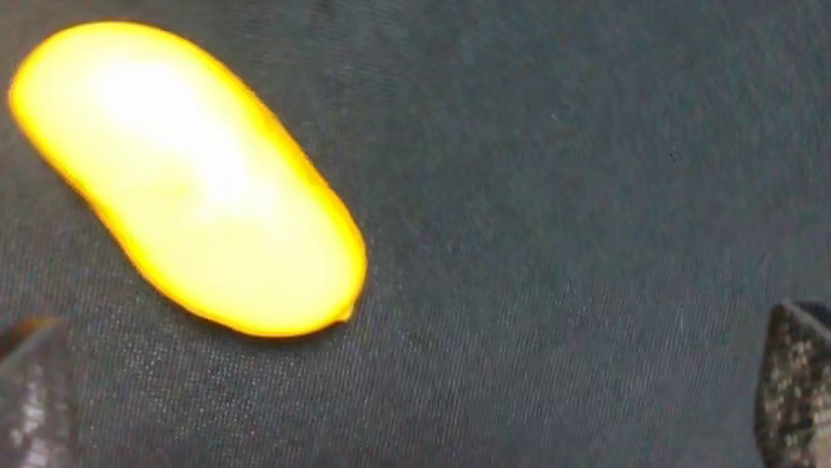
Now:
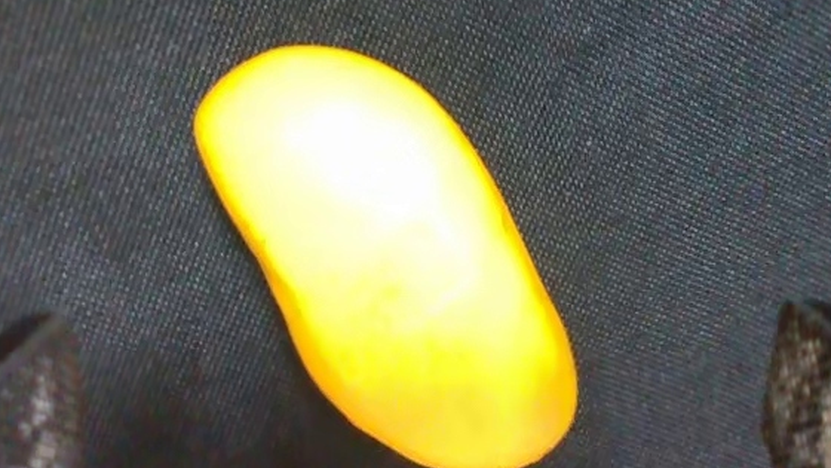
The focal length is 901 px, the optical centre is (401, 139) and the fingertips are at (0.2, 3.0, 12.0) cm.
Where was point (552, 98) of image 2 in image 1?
[311, 37]
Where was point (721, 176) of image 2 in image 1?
[464, 74]
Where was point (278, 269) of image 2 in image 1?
[103, 203]
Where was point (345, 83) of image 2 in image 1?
[118, 44]
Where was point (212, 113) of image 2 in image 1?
[21, 90]
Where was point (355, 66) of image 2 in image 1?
[126, 31]
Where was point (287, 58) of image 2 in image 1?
[71, 35]
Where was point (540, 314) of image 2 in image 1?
[313, 191]
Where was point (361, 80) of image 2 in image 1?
[131, 40]
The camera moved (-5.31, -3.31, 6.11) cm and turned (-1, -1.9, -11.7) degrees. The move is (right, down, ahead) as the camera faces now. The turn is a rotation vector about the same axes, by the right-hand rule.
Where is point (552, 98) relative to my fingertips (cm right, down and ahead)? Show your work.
Match in image 1: (311, 37)
Lens distortion: small
Corrected for the turn = (311, 37) rotated by (1, 1.9, 11.7) degrees = (365, 8)
Disparity in x = 365 − 552 = -187 px
Pixels from centre = 365 − 401 = -36 px
Depth = (focal length × move right − pixels from centre × move ahead) / disparity = (901 × (-5.31) − (-36) × 6.11) / (-187) = (-4784.31 − (-219.96)) / (-187) = -4564.35 / (-187) = 24.4 cm
Right of the camera = (x − centre x) × depth / focal length = (552 − 401) × 24.4 / 901 = 4.1 cm
Down from the camera = (y − centre y) × depth / focal length = (98 − 139) × 24.4 / 901 = -1.1 cm
Offset = (right, down, depth) − fingertips = (4.1, -1.1, 24.4) − (0.2, 3.0, 12.0) = (3.9, -4.1, 12.4) cm
Between the fingers? no
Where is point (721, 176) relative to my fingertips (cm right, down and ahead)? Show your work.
Match in image 1: (464, 74)
Lens distortion: small
Corrected for the turn = (464, 74) rotated by (1, 1.9, 11.7) degrees = (508, 75)
Disparity in x = 508 − 721 = -213 px
Pixels from centre = 508 − 401 = 107 px
Depth = (focal length × move right − pixels from centre × move ahead) / disparity = (901 × (-5.31) − 107 × 6.11) / (-213) = (-4784.31 − 653.77) / (-213) = -5438.08 / (-213) = 25.5 cm
Right of the camera = (x − centre x) × depth / focal length = (721 − 401) × 25.5 / 901 = 9.1 cm
Down from the camera = (y − centre y) × depth / focal length = (176 − 139) × 25.5 / 901 = 1.0 cm
Offset = (right, down, depth) − fingertips = (9.1, 1.0, 25.5) − (0.2, 3.0, 12.0) = (8.9, -2.0, 13.5) cm
Between the fingers? no
